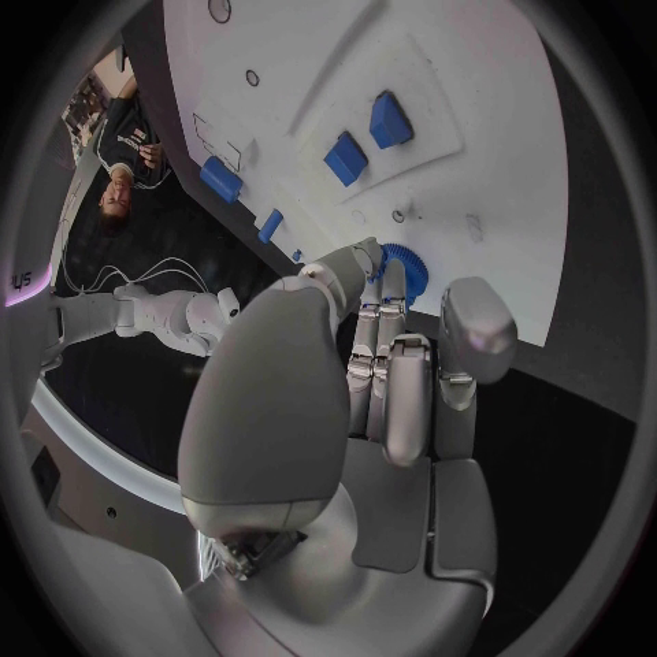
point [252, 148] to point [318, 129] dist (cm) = 10.6
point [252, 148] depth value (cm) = 15.0
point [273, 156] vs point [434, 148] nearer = point [434, 148]
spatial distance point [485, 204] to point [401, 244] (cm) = 8.3
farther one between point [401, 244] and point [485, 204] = point [401, 244]
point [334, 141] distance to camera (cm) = 9.7
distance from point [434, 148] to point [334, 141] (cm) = 6.3
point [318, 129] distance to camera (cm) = 9.4
